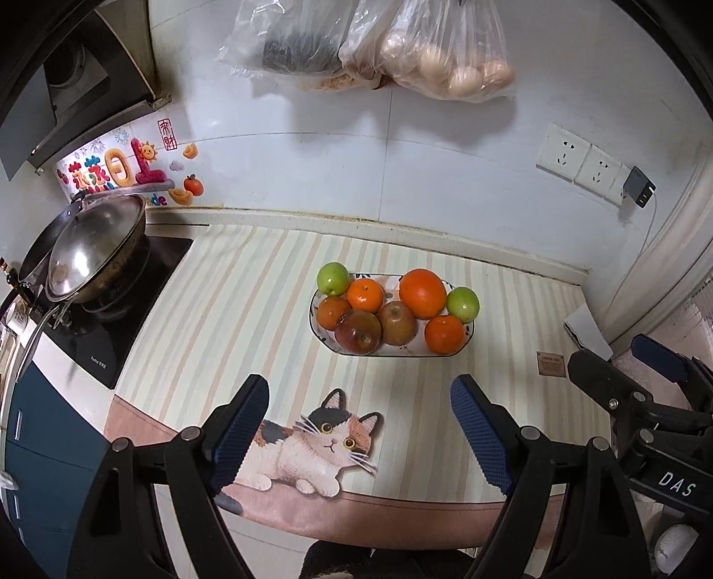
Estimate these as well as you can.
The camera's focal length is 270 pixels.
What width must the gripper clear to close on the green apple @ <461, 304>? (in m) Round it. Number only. 0.06
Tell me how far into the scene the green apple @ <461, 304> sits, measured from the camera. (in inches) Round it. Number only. 16
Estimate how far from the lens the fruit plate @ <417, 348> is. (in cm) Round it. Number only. 43
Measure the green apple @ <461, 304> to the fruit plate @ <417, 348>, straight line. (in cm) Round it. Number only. 10
